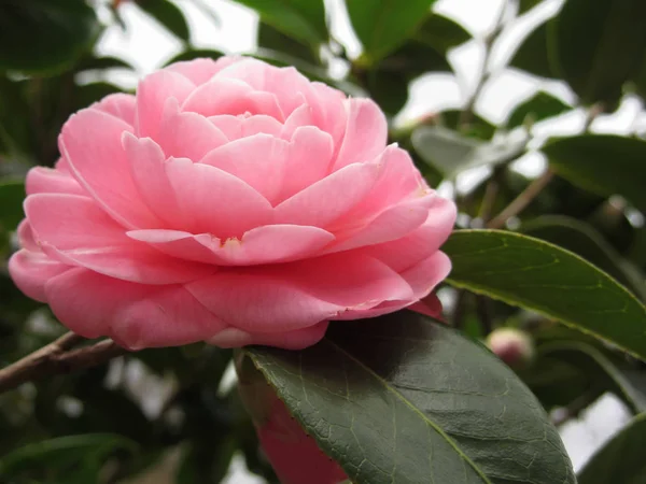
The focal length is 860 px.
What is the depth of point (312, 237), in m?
0.17
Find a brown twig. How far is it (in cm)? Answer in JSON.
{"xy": [521, 200], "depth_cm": 38.7}
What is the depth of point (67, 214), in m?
0.19
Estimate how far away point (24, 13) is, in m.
0.34
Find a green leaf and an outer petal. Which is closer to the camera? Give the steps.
Green leaf: pixel (463, 150), depth ≈ 31.0 cm
Outer petal: pixel (298, 293), depth ≈ 17.4 cm
Compare the depths: 17.4 < 31.0
Closer to the camera: outer petal
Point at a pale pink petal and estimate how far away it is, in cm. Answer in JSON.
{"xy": [241, 248], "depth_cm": 17.1}
